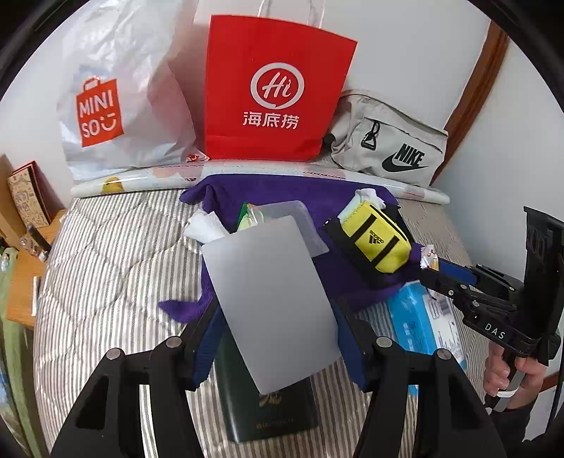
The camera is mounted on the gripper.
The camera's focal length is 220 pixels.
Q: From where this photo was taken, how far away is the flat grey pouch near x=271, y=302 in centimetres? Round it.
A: 10 centimeters.
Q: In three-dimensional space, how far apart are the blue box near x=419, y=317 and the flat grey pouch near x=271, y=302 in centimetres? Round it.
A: 22 centimeters.
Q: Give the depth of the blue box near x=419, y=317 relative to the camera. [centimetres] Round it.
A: 22 centimeters.
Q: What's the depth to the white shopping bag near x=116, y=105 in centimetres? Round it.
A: 18 centimeters.
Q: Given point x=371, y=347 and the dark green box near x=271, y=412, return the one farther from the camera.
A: The dark green box near x=271, y=412.
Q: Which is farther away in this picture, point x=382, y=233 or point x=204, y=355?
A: Point x=382, y=233.
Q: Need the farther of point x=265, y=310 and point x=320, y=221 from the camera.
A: Point x=320, y=221.
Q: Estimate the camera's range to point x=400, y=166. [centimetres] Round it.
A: 40 centimeters.
